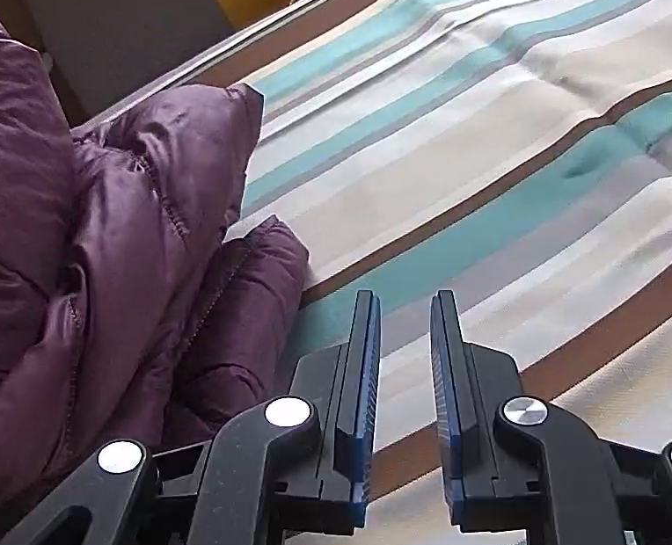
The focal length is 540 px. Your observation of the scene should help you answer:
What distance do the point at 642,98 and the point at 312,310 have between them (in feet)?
0.575

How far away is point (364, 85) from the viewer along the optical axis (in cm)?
30.4

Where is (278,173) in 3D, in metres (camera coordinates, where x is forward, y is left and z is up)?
(0.290, 0.032, 0.053)

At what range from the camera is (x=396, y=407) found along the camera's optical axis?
0.186 m

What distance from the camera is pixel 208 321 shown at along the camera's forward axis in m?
0.197

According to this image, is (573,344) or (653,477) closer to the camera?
(653,477)

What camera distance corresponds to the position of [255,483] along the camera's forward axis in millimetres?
73

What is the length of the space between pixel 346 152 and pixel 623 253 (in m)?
0.152

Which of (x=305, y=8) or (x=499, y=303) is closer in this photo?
(x=499, y=303)

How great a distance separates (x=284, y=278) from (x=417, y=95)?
13.2cm

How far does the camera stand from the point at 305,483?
7.8 cm

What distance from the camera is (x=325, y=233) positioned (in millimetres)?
249

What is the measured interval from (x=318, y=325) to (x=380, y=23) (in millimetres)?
229

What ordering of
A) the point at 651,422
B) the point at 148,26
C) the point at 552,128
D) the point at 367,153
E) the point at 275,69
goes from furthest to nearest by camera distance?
the point at 148,26
the point at 275,69
the point at 367,153
the point at 552,128
the point at 651,422

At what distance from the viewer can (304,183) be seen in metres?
0.276

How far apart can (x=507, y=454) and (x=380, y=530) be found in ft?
0.311

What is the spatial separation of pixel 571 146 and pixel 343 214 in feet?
0.354

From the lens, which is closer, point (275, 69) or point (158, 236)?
point (158, 236)

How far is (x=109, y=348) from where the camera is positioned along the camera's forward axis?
0.152m

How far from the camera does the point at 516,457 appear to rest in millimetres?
83

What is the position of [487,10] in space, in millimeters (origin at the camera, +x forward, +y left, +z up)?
(298, -93, 162)

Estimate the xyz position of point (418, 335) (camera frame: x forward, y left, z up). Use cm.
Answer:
(19.8, -3.0, -2.4)

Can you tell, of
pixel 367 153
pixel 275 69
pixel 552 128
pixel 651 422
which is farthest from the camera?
pixel 275 69
